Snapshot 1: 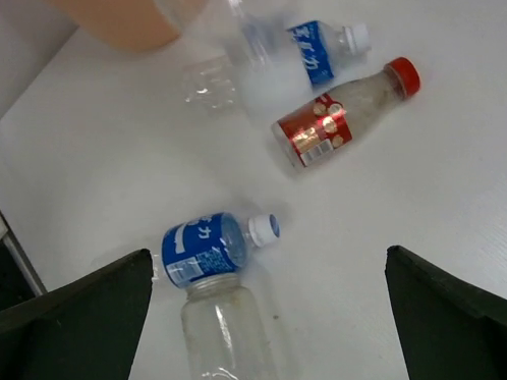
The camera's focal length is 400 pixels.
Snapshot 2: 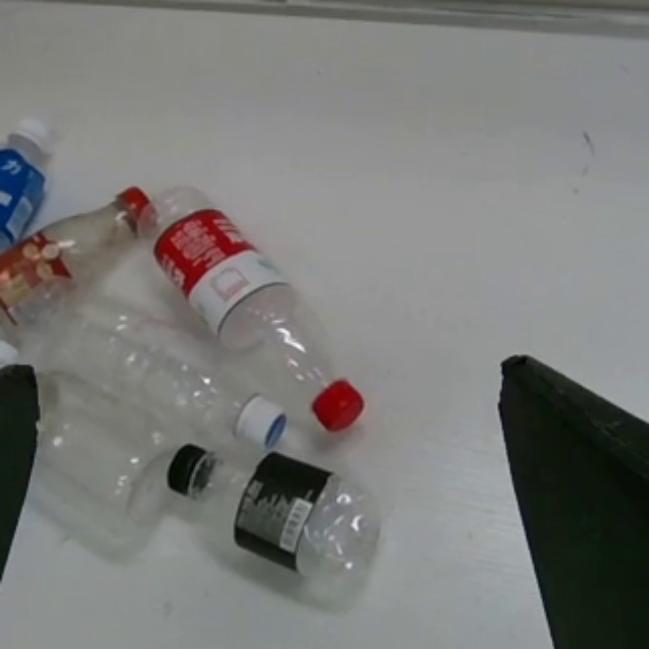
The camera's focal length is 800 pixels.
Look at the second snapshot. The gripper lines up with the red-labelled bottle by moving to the left.
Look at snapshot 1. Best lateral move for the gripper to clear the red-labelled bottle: left.
